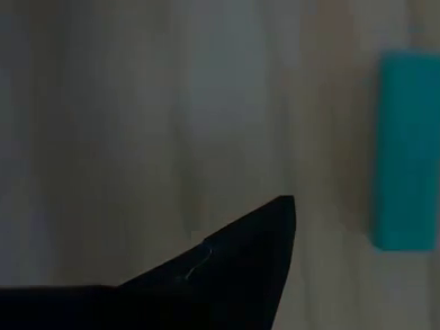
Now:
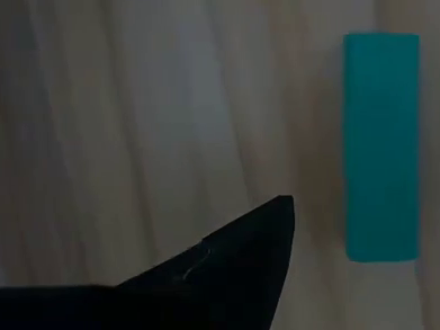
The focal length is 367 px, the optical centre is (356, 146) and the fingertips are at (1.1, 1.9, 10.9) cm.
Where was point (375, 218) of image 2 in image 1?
[402, 212]
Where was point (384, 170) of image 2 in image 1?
[411, 171]
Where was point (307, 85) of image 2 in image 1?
[345, 90]
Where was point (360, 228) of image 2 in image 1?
[389, 220]
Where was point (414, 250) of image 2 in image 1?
[432, 241]
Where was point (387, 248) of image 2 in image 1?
[412, 239]
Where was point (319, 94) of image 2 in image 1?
[354, 99]
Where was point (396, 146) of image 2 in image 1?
[423, 151]
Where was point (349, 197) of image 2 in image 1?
[381, 193]
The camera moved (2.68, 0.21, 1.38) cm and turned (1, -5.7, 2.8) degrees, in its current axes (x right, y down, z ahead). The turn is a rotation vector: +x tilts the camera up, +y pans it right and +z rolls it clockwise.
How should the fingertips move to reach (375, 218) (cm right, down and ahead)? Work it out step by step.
Match in image 1: (402, 212)
Lens distortion: small
Corrected for the turn = (402, 212) rotated by (-1, 5.7, -2.8) degrees = (443, 217)
Disparity in x = 443 - 375 = 68 px
Pixels from centre = 443 - 356 = 87 px
Depth = (focal length * move right - pixels from centre * move ahead) / disparity = (367 * 2.68 - 87 * 1.38) / 68 = (983.56 - 120.06) / 68 = 863.5 / 68 = 12.7 cm
Right of the camera = (x - centre x) * depth / focal length = (375 - 356) * 12.7 / 367 = 0.7 cm
Down from the camera = (y - centre y) * depth / focal length = (218 - 146) * 12.7 / 367 = 2.5 cm
Offset = (right, down, depth) - fingertips = (0.7, 2.5, 12.7) - (1.1, 1.9, 10.9) = (-0.4, 0.6, 1.8) cm
Between the fingers? maybe
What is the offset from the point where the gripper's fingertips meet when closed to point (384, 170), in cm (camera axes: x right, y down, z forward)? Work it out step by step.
Match in image 1: (411, 171)
Lens distortion: small
Corrected for the turn = (411, 171) rotated by (-1, 5.7, -2.8) degrees = (450, 174)
Disparity in x = 450 - 384 = 66 px
Pixels from centre = 450 - 356 = 94 px
Depth = (focal length * move right - pixels from centre * move ahead) / disparity = (367 * 2.68 - 94 * 1.38) / 66 = (983.56 - 129.72) / 66 = 853.84 / 66 = 12.9 cm
Right of the camera = (x - centre x) * depth / focal length = (384 - 356) * 12.9 / 367 = 1.0 cm
Down from the camera = (y - centre y) * depth / focal length = (170 - 146) * 12.9 / 367 = 0.8 cm
Offset = (right, down, depth) - fingertips = (1.0, 0.8, 12.9) - (1.1, 1.9, 10.9) = (-0.1, -1.1, 2.0) cm
Between the fingers? no
